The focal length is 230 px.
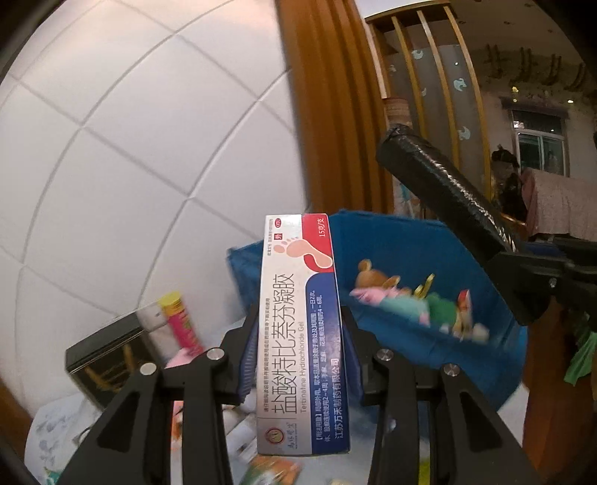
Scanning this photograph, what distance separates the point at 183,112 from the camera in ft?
1.733

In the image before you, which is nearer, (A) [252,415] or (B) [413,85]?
(A) [252,415]

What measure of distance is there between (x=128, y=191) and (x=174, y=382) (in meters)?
0.630

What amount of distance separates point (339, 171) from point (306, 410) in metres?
0.860

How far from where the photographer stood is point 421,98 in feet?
3.570

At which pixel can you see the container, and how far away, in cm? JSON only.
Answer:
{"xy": [377, 253], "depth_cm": 65.7}

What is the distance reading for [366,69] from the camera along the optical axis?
797mm

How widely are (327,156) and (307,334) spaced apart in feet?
2.607

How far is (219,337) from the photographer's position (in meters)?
0.690

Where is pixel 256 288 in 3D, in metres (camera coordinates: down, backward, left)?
(0.070, -0.424, 0.078)

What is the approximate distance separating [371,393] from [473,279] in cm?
55.6

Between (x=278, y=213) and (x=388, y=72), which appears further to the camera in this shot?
(x=388, y=72)

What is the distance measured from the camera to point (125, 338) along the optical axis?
1.373 ft

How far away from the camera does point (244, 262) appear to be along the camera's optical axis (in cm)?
45.9

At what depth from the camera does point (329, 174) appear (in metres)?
0.809

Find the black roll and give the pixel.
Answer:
[444,194]

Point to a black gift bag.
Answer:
(108, 354)

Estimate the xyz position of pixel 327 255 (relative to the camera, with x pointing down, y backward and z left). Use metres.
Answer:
(0.002, -0.121, -0.016)

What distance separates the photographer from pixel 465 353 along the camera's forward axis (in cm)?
15.8

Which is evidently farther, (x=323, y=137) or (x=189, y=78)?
(x=323, y=137)
